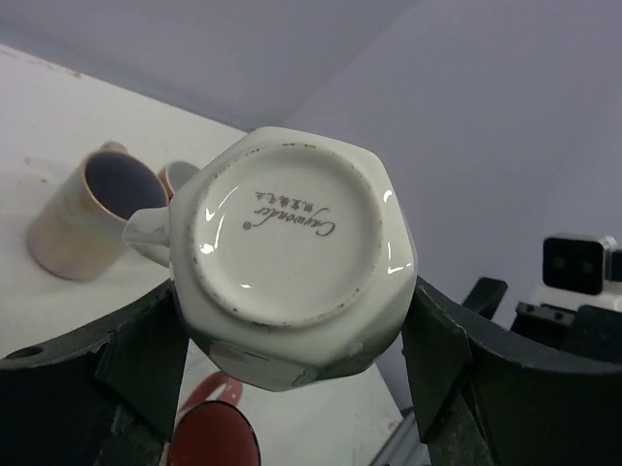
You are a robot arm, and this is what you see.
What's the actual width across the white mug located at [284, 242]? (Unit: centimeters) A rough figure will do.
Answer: It measures about 7 cm.
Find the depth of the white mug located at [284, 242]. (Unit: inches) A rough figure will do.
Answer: About 4 in.
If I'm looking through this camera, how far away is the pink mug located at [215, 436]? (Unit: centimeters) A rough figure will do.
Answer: The depth is 32 cm.
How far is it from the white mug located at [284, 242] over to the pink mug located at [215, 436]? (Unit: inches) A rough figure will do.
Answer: approx 11 in
